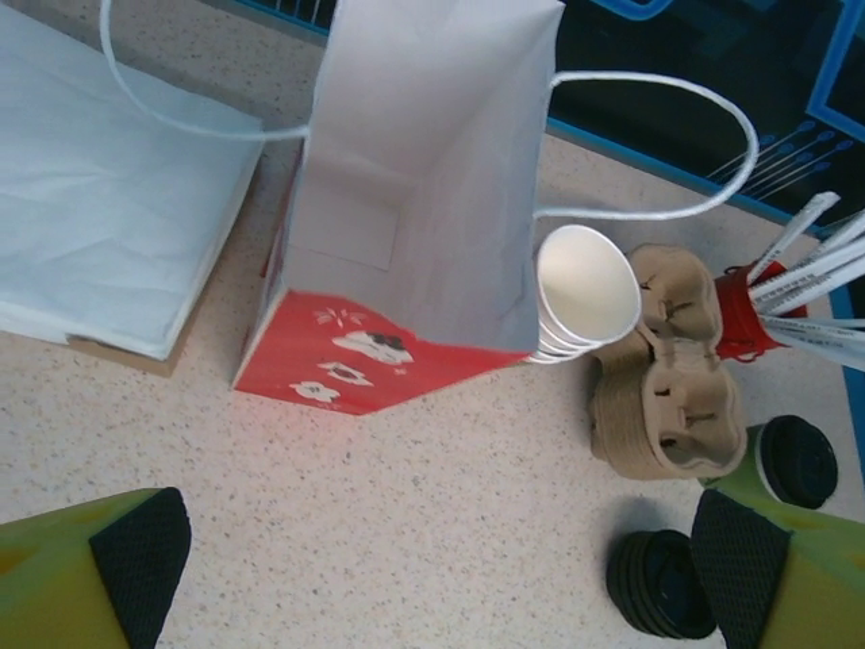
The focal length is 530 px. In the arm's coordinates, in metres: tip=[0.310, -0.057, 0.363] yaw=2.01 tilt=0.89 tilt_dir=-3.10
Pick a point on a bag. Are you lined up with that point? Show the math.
Bag: pixel (398, 296)
Going straight down, the gripper lands at: (241, 503)
Error right in the image ≈ 0.108 m
Error up in the image ≈ 0.174 m
Image right, in the arm's axes = (cos(yaw), sin(yaw)) = (cos(2.01), sin(2.01)) = (-0.425, 0.905)
Image up, in the arm's axes = (-sin(yaw), cos(yaw)) = (-0.905, -0.425)
Move = error right * image right + error up * image up = 0.108 * (-0.425, 0.905) + 0.174 * (-0.905, -0.425) = (-0.203, 0.024) m
New position = tip + move = (0.310, -0.057) + (-0.203, 0.024) = (0.107, -0.033) m
Length of the move = sqrt((-0.203)^2 + 0.024^2) = 0.204 m
Lined up (within 0.02 m)? 0.204 >= 0.02, so no
